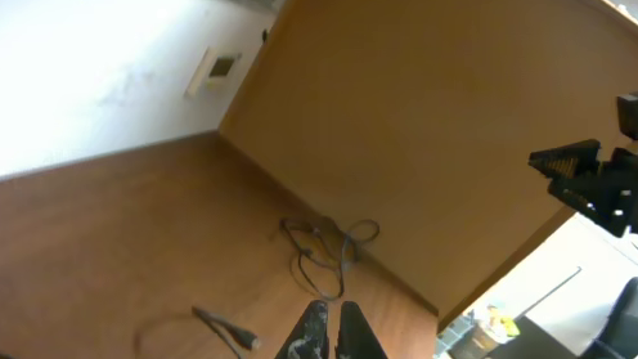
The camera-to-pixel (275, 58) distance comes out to 1.114 m.
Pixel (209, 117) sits 1.118 m from the camera.
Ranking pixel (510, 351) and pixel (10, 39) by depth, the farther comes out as pixel (510, 351).
